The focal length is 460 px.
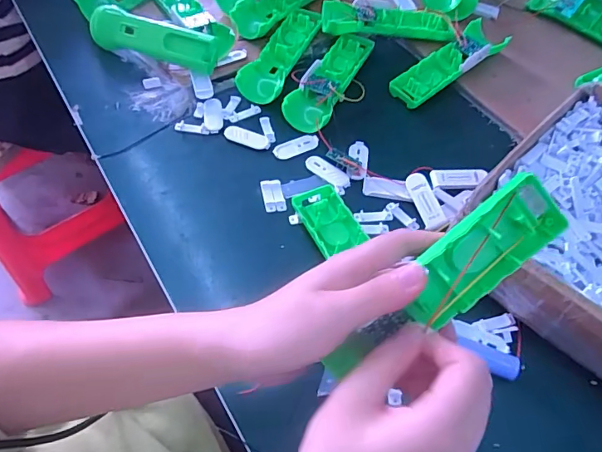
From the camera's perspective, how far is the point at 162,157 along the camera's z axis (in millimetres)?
481

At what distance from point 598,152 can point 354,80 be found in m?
0.263

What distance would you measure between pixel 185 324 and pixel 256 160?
242 mm

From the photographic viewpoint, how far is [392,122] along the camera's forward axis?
21.40 inches

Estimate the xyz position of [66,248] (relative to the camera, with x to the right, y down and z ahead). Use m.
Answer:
(-0.561, 0.053, 1.107)

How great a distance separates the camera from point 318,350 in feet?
0.787

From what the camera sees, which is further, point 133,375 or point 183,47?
point 183,47

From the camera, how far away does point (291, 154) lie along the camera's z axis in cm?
48.3

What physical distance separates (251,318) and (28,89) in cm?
73.8

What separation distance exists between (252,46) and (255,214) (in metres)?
0.243

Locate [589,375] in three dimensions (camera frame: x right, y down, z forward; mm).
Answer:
(226, 117, 363)

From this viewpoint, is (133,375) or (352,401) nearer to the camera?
(352,401)

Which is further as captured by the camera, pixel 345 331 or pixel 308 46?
pixel 308 46

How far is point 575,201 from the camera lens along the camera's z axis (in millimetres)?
393

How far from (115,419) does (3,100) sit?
2.078 feet

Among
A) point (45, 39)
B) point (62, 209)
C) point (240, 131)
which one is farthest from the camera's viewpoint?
point (62, 209)

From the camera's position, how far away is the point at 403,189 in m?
0.449

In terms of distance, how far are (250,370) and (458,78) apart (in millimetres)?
446

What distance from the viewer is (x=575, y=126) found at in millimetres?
425

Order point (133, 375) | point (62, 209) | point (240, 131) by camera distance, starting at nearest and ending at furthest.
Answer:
point (133, 375), point (240, 131), point (62, 209)

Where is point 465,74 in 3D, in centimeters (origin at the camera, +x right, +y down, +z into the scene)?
(19.9, -18.3, 55.9)

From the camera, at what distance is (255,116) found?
1.671 feet

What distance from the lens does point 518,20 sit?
633 millimetres
